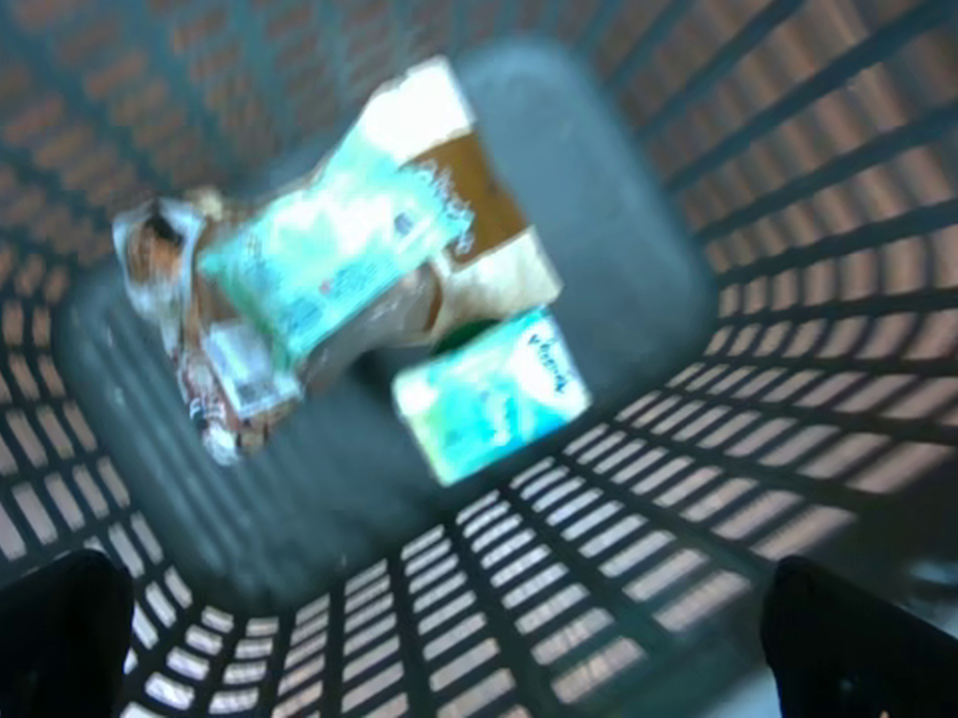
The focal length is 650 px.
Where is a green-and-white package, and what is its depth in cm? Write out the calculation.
Location: (485, 399)
Endpoints: (414, 434), (570, 356)
Size in the image = √((570 − 414)² + (434 − 356)²) = 174 px
Real size ≈ 7.6 cm
Depth = focal length × real size ÷ size in the image = 650 × 7.6 ÷ 174 = 28.4 cm
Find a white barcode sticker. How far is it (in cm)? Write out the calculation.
Location: (259, 387)
Endpoints: (226, 322), (272, 406)
Size in the image = √((272 − 226)² + (406 − 322)²) = 96 px
Real size ≈ 5.2 cm
Depth = focal length × real size ÷ size in the image = 650 × 5.2 ÷ 96 = 35.2 cm
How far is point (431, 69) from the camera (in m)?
0.38
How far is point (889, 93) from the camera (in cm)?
24.1
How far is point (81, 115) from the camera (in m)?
0.26
